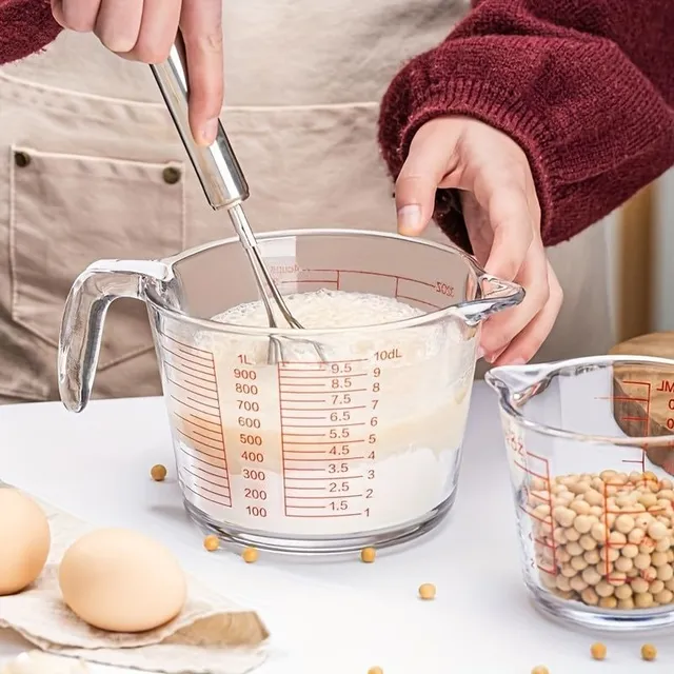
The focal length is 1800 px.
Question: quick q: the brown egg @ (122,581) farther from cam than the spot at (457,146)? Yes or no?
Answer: No

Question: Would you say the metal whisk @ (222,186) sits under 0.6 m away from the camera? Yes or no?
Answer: No

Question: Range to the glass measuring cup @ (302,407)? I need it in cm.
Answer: Around 81.4 cm.

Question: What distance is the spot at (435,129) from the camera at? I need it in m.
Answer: Roughly 1.002 m.

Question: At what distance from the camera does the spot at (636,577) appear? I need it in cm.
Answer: Looks like 76.4 cm.

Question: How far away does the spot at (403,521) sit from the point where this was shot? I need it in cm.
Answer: Roughly 84.6 cm from the viewpoint.

